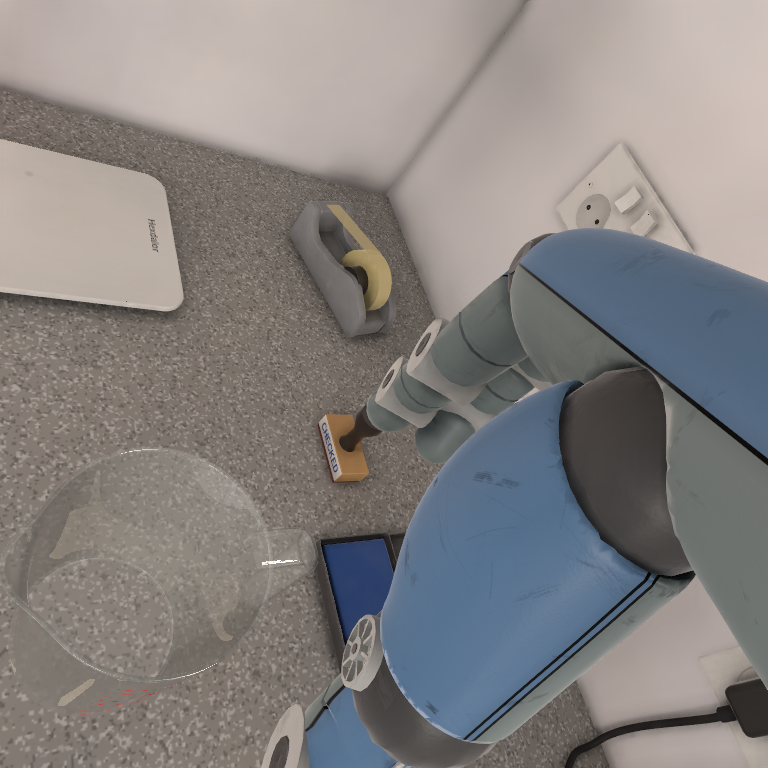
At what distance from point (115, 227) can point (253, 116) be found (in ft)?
0.805

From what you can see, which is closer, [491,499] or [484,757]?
[491,499]

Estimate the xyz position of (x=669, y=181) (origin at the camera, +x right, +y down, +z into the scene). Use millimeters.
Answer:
(250, -178, 569)

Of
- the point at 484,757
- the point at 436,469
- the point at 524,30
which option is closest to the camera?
the point at 484,757

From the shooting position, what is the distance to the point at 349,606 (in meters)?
0.514

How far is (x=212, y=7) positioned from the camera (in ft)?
2.059

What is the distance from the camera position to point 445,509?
0.128 metres

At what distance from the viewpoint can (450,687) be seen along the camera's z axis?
0.427ft

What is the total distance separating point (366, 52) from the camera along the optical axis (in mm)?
715

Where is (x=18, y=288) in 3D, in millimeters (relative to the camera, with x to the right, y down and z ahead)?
(-284, -74, 504)

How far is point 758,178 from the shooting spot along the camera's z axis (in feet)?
1.668

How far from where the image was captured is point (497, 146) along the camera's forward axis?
74.1 centimetres

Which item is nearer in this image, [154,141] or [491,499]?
[491,499]

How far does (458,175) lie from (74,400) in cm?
51.6

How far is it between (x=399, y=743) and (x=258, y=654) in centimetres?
36.3

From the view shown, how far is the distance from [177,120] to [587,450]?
731 mm

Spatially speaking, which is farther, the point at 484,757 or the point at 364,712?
the point at 484,757

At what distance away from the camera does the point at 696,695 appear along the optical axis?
1.726 ft

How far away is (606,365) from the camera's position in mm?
128

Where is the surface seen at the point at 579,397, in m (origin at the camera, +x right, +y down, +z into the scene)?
(0.036, 0.003, 0.120)

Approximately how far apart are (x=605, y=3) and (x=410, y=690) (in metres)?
0.693

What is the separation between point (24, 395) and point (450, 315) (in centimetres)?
47.5

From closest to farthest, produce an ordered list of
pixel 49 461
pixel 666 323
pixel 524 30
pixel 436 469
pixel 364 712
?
pixel 666 323, pixel 364 712, pixel 49 461, pixel 436 469, pixel 524 30
